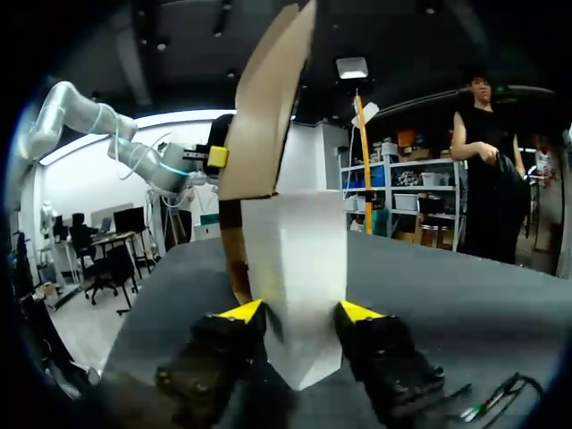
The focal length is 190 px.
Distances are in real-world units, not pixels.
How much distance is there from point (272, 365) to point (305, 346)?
0.200ft

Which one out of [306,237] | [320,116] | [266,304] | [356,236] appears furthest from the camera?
[320,116]

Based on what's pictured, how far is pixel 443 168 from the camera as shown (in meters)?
1.966

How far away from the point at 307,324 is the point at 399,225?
318.9cm

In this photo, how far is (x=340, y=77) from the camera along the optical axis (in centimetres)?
97.6

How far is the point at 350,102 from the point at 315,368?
402.3 cm

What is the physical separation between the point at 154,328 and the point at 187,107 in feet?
12.279

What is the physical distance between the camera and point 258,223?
0.347ft

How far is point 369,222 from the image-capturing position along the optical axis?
3.811ft

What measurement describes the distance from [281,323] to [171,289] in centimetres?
28.2

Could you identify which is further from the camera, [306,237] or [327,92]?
[327,92]

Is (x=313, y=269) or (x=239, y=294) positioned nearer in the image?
(x=313, y=269)

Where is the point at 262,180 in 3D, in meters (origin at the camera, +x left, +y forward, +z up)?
(0.021, 0.100, 0.028)

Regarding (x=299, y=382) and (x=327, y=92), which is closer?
(x=299, y=382)

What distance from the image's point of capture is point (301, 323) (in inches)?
3.87

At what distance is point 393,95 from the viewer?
2283mm

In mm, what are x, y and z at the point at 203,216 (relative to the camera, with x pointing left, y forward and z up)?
(1446, 2556, 196)

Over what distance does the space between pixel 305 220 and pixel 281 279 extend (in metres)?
0.032

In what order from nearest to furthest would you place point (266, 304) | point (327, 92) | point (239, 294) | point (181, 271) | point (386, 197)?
point (266, 304) → point (239, 294) → point (181, 271) → point (386, 197) → point (327, 92)

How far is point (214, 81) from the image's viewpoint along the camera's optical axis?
2395mm

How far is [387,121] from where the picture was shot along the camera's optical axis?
2937mm

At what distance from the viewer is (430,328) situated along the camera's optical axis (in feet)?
0.487

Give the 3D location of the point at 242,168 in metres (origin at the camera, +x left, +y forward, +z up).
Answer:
(0.044, 0.137, 0.048)
